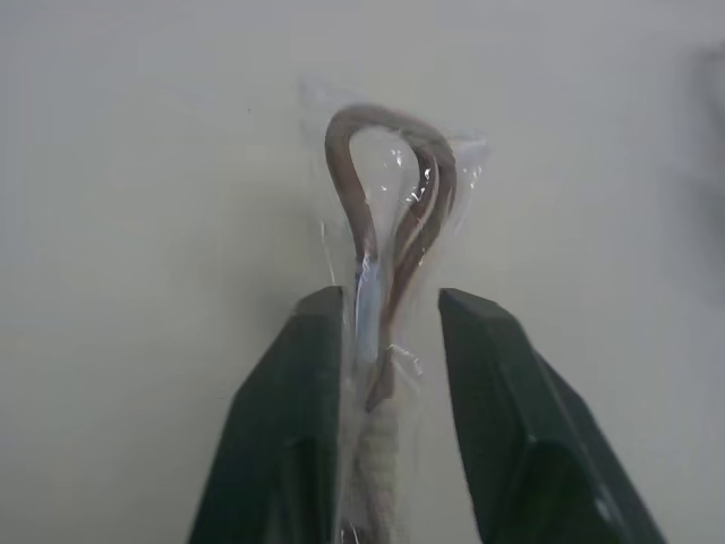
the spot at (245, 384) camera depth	6.8 cm
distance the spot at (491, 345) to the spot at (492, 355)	0.2 cm
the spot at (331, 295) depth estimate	8.9 cm
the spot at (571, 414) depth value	6.1 cm
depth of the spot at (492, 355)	6.9 cm
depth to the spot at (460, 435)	8.2 cm
